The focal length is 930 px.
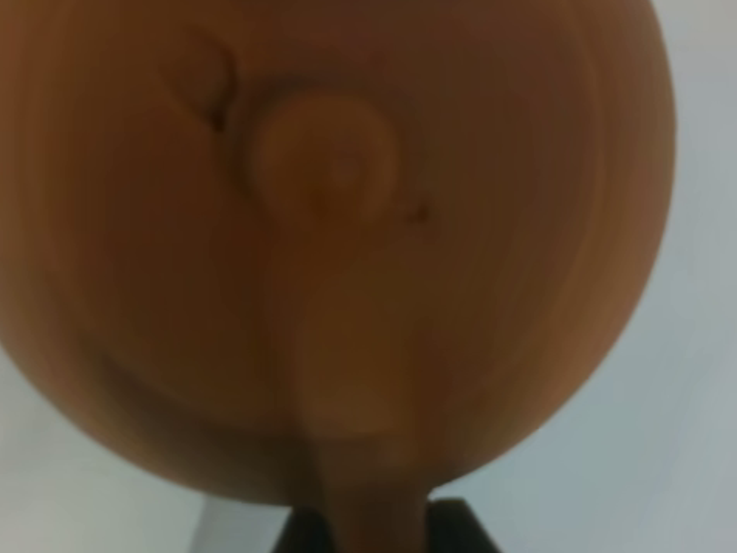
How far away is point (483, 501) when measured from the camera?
26.0 cm

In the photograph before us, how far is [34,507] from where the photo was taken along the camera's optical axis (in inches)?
8.91

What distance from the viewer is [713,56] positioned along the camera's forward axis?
22.4 cm

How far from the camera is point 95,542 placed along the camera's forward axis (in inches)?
9.24

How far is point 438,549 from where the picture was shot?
4.00 inches

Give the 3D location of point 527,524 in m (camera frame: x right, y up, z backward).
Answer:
(0.045, -0.070, -0.264)

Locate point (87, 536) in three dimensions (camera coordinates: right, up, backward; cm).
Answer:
(-7.1, -6.6, -23.3)

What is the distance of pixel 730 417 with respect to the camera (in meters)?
0.254

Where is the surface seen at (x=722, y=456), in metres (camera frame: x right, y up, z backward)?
(0.096, -0.049, -0.258)

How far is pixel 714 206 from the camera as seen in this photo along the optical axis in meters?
0.235

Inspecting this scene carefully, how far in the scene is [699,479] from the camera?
260 millimetres

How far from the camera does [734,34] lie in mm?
224
